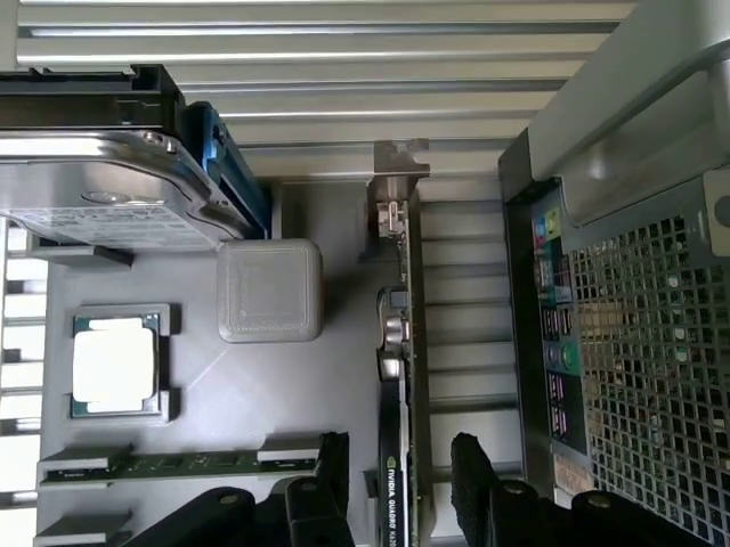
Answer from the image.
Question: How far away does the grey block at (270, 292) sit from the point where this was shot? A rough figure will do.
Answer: 12 cm

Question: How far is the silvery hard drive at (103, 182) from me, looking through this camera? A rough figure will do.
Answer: 14 cm

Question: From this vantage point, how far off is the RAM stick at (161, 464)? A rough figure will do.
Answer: 23 cm

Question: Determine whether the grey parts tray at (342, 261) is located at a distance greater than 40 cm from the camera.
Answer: no

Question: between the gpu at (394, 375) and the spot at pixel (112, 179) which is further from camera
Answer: the gpu at (394, 375)

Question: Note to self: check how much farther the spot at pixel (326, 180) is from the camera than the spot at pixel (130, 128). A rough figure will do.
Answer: 16 cm

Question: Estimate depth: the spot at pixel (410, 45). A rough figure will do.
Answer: 29 cm

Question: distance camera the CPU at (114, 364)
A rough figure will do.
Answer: 24 cm

